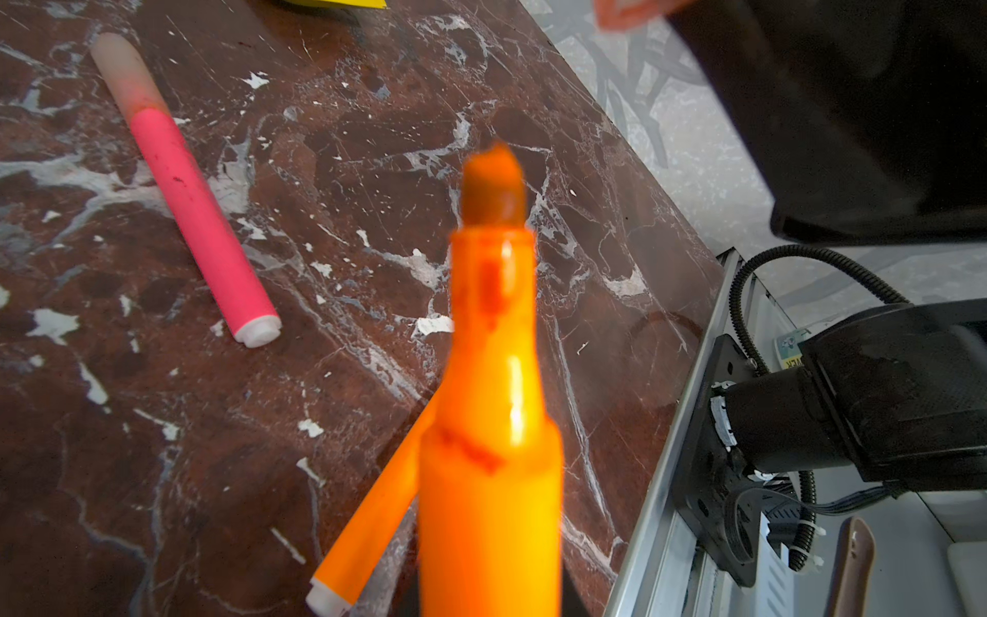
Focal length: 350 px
Operator: Which side of the photo, bottom or top, should a crop start from so that the pink pen located at <248, 311> disappears before the orange pen located at <341, 577>? Format: JSON
Robot: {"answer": "top"}
Operator: If this photo were printed across a two-page spread, which page would the pink pen located at <248, 311> be on, right or left? Format: JSON
Robot: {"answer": "left"}
